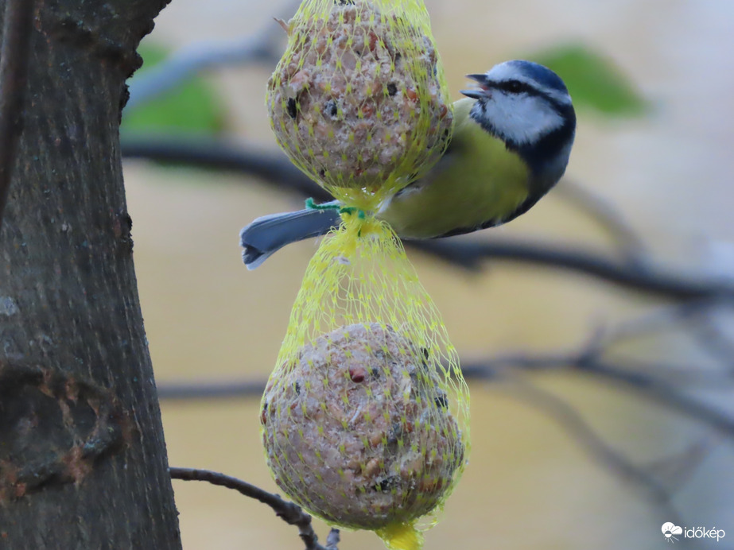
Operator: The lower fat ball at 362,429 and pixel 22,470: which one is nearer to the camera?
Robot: pixel 22,470
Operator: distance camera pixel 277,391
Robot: 38.7 cm
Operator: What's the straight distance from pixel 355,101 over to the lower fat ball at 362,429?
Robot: 9.7 cm
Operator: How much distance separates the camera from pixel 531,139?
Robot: 49.0 cm
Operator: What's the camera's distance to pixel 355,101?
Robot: 36.8 cm
